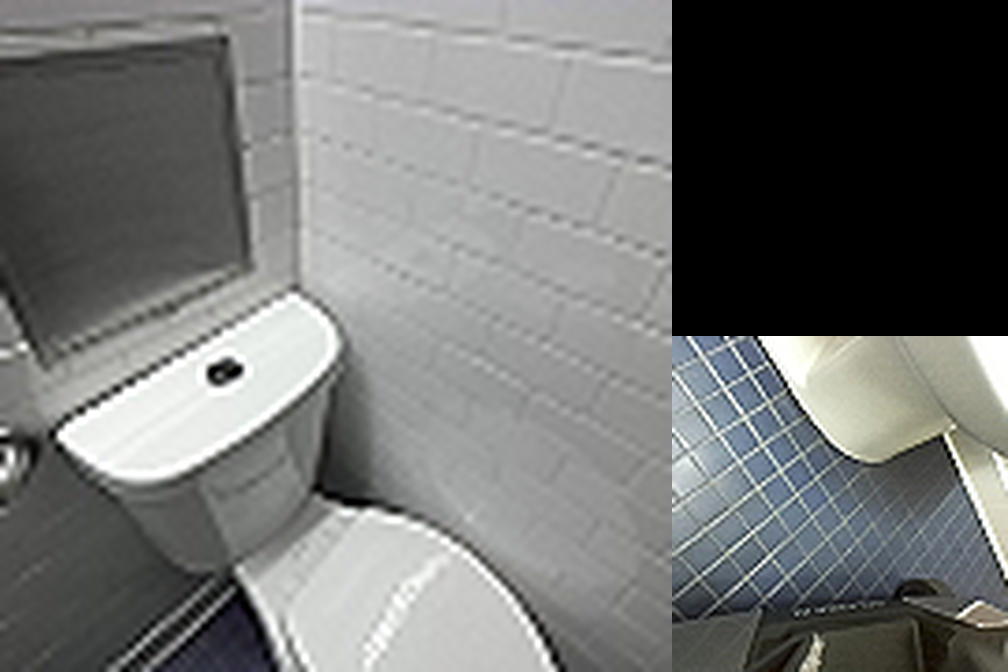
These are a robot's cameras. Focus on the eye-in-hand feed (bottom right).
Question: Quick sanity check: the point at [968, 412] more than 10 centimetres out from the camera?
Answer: yes

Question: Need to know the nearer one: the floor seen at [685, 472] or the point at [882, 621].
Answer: point at [882, 621]

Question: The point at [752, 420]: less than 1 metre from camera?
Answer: yes

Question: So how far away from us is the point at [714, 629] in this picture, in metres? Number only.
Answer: 0.359

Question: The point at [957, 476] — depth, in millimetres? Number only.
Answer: 865

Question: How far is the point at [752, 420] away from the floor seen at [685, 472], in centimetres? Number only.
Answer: 14.3

